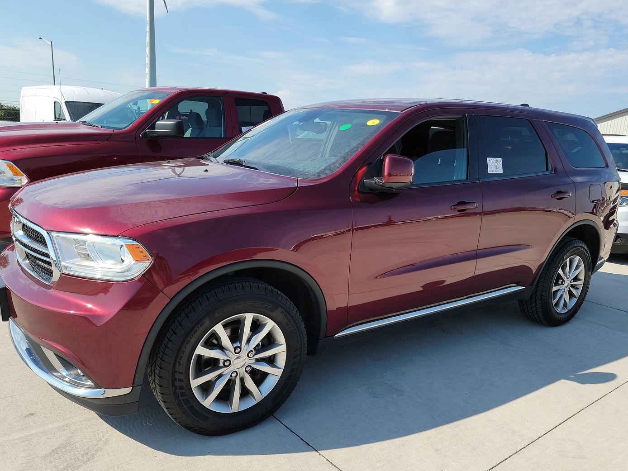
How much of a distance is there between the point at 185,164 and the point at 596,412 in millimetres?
3041

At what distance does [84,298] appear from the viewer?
7.56 feet

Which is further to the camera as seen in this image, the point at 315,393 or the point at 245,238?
the point at 315,393

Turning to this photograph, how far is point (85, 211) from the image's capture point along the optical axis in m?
2.43

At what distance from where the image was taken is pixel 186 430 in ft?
9.03

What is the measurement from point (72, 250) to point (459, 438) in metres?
2.17

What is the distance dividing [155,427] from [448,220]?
2135 millimetres

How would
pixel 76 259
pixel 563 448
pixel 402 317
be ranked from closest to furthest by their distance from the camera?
1. pixel 76 259
2. pixel 563 448
3. pixel 402 317

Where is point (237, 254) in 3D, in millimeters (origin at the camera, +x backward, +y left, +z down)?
(-2520, 364, 93)

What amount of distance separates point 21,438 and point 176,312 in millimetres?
1052

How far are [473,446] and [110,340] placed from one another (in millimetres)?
1889

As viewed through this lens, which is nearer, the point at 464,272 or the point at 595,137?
the point at 464,272

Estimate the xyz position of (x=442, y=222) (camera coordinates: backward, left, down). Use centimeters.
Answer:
(-338, -83, -8)

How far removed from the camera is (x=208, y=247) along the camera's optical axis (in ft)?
7.98

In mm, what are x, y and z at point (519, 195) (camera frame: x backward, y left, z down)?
(-3862, -1506, -295)

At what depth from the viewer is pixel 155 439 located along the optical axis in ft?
8.77

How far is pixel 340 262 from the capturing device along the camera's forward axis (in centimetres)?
292

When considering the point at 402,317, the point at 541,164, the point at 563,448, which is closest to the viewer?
the point at 563,448

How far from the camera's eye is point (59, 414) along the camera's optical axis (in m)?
2.83

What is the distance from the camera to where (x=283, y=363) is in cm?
277

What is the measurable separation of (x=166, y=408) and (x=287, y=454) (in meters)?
0.63

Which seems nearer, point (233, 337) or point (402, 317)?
point (233, 337)

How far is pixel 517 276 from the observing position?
13.3ft
